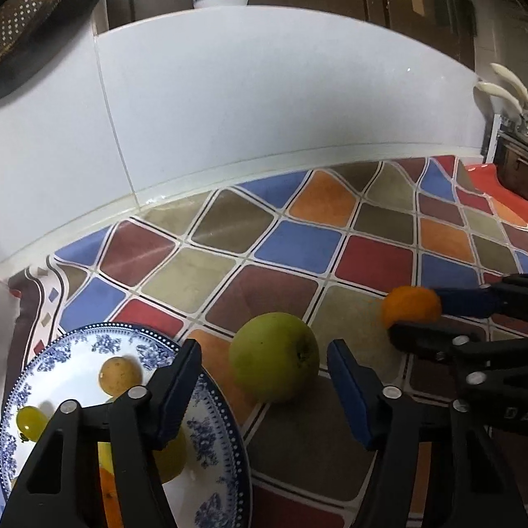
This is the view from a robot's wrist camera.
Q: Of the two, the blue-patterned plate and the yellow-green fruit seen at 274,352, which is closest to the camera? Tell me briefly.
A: Looks like the yellow-green fruit.
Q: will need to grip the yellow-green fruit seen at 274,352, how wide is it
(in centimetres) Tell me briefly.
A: roughly 4.7 cm
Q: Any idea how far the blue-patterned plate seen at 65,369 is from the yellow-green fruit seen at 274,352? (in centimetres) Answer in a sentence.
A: My estimate is 17.3 cm.
